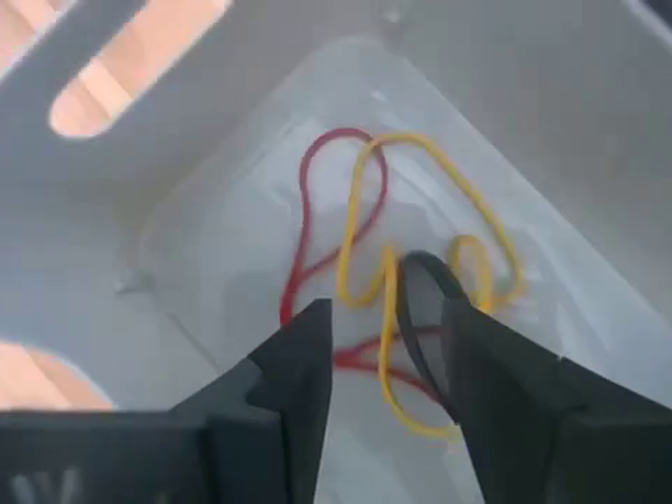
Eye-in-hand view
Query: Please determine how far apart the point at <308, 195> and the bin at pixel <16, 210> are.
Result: ~8.6 cm
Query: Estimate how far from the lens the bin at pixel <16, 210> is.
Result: ~11.0 cm
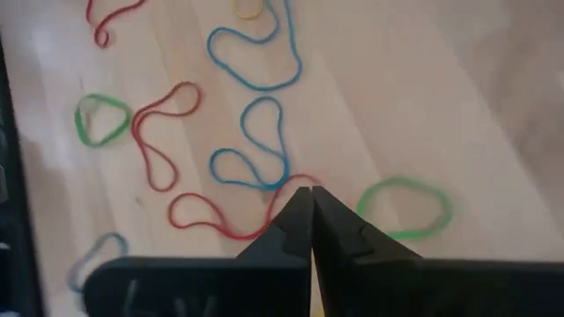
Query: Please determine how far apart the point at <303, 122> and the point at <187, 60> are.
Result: ~13.1 cm
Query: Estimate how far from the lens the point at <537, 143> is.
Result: ~20.2 cm
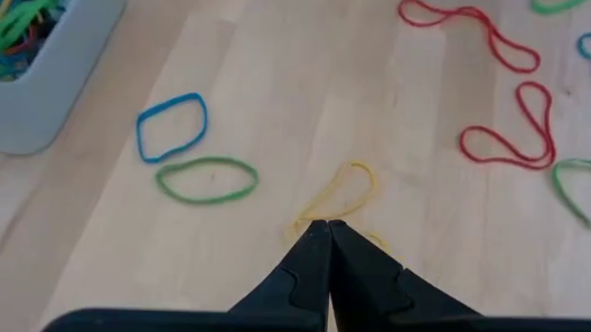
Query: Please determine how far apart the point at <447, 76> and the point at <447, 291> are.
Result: ~18.2 cm
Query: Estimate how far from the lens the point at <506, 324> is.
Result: ~3.4 cm
